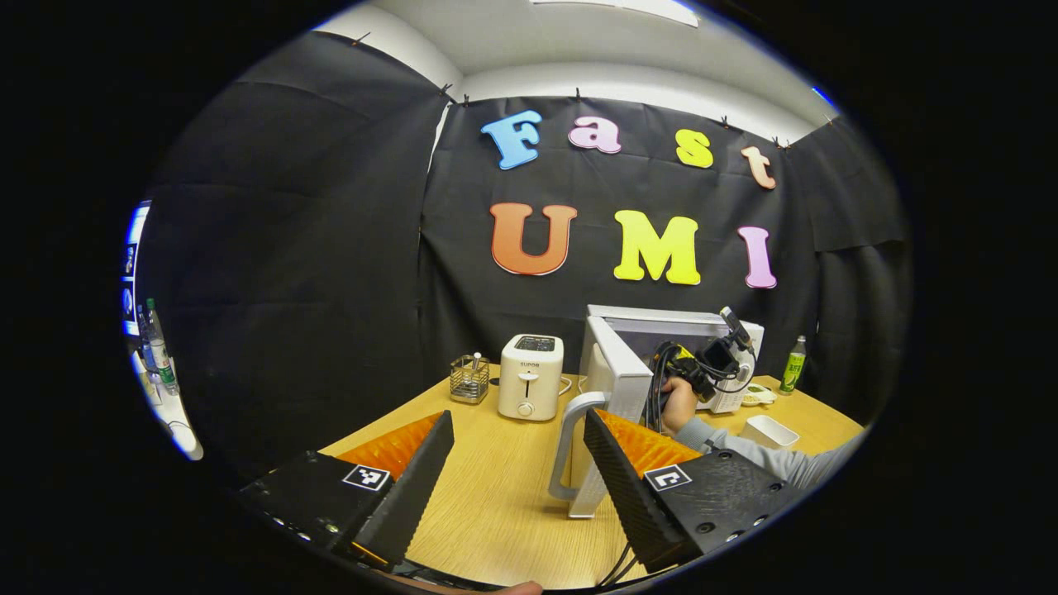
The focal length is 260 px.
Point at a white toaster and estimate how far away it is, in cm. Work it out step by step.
Position in the image: (531, 358)
Endpoints: (500, 374), (560, 379)
Size in pixels = sqrt((560 - 500)^2 + (379 - 374)^2) = 60 px
Physical size ≈ 11.3 cm
Distance = focal length * physical size / size in pixels = 260 * 11.3 / 60 = 49.0 cm
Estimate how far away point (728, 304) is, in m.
0.775
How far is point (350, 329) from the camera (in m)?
0.682
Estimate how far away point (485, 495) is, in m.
0.251
